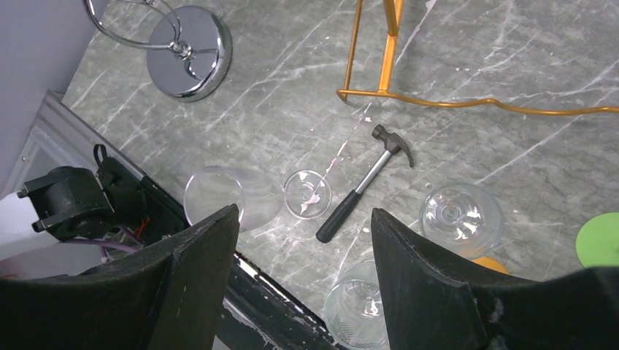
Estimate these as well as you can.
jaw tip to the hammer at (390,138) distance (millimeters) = 265
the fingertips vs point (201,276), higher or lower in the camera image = higher
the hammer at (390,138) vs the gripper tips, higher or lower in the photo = higher
